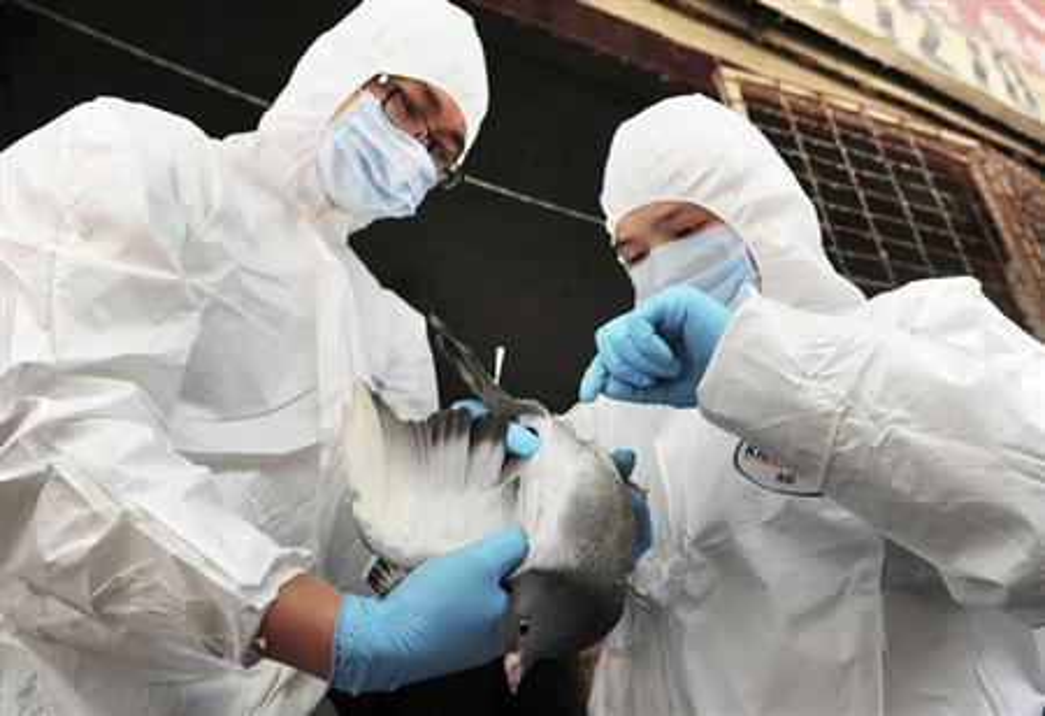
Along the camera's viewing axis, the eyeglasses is 116 cm out.
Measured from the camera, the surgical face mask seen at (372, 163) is 112 cm away.
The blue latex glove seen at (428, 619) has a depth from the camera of 81 cm.
